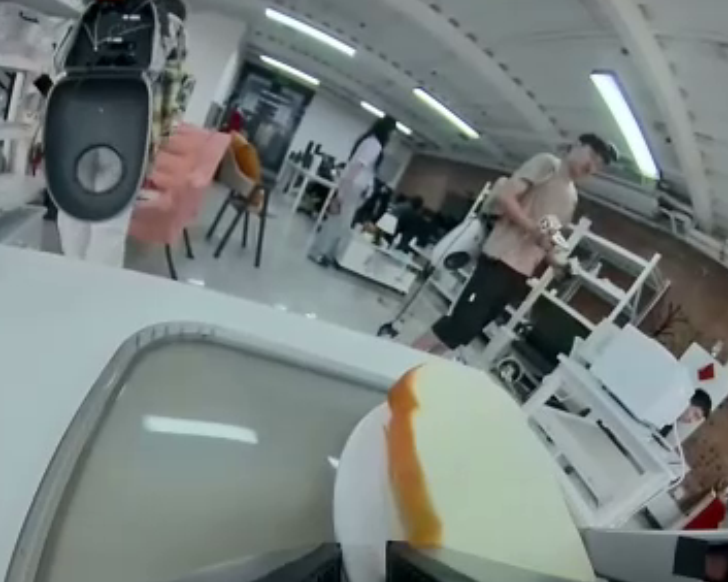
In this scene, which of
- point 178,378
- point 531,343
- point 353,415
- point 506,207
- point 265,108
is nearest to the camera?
point 178,378

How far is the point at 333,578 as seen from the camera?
0.067 metres

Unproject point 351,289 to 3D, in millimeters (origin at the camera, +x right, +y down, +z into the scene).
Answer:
(-124, -14, 3178)

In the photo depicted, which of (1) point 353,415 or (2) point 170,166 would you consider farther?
(2) point 170,166

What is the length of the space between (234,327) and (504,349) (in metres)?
3.501

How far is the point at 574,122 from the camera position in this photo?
329.1cm

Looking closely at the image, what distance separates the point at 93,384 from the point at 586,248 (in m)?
4.579

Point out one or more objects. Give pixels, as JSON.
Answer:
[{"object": "plate", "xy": [359, 488]}, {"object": "bread", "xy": [487, 469]}]

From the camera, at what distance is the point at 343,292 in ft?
9.821

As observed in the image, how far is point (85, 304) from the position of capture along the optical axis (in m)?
0.181

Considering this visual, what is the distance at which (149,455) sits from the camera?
0.357ft

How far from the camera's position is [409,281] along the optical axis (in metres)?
3.912

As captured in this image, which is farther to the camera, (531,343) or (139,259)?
(531,343)

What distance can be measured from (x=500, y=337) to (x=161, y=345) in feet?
11.813

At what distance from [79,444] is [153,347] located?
0.272 feet

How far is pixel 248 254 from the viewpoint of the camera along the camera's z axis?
104.46 inches

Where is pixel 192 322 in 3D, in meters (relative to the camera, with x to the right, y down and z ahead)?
(-0.119, 0.017, 0.205)

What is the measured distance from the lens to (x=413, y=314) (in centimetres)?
333.0
